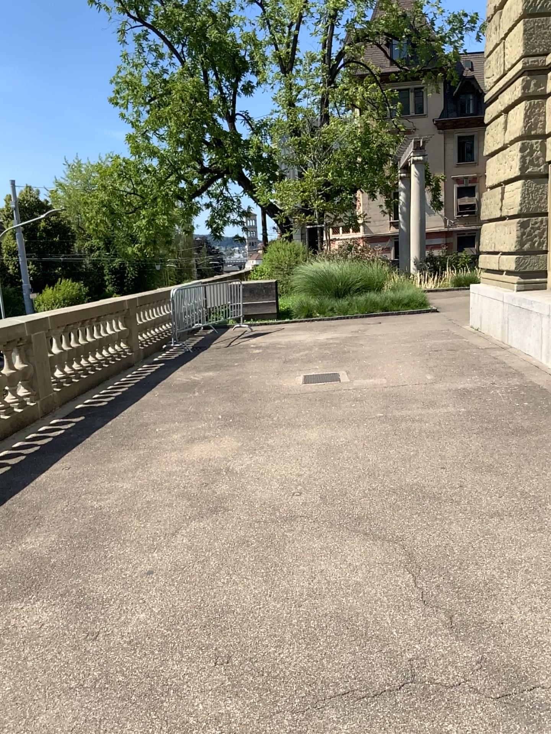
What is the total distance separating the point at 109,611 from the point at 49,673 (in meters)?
0.44

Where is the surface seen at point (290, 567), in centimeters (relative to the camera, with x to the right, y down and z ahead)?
(8, 103, 302)

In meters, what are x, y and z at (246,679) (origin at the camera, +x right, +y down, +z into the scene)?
(-0.10, 1.17, 2.24)

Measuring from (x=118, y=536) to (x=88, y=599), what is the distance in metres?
0.64

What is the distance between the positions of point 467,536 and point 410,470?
3.26ft

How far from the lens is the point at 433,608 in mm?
2580

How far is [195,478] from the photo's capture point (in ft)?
14.2

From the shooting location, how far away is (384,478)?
4023mm

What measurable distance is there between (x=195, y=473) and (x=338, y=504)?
1224 millimetres

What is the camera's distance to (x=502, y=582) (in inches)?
107

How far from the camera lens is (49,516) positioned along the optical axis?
154 inches

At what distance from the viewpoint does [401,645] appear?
2361mm

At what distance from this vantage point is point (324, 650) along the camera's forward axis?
2369 millimetres

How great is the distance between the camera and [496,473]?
3.91m

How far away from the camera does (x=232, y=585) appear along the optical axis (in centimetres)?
291

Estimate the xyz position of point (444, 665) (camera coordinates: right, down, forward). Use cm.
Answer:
(62, 112, 223)
